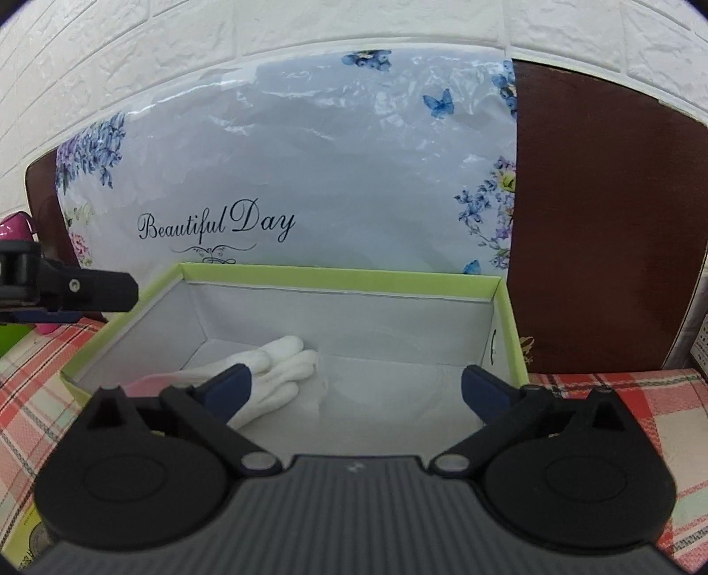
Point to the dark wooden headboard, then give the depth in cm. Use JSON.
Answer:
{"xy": [606, 221], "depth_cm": 18.3}

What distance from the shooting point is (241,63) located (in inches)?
7.93

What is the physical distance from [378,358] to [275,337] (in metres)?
0.094

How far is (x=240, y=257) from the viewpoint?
0.263 metres

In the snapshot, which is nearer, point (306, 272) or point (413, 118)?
point (413, 118)

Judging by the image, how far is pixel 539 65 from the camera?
151 millimetres

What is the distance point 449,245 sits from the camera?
0.219 m

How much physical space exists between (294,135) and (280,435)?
215mm

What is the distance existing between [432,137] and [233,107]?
14.2 cm

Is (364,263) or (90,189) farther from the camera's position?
(90,189)

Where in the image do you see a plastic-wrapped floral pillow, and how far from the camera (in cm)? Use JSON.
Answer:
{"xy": [309, 177], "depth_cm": 21.7}

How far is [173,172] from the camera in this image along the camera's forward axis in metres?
0.235

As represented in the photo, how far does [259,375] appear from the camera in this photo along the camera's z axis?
24.7cm

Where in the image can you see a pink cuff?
(155, 383)

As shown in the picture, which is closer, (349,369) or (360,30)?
(360,30)

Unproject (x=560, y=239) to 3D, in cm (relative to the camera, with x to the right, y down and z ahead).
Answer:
(14.6, -3.3, 19.9)

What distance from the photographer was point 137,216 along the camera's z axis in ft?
0.865

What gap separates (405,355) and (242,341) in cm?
15.6

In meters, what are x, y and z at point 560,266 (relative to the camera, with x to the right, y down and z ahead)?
(0.151, -0.014, 0.208)

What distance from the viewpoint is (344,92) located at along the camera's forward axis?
0.185 meters
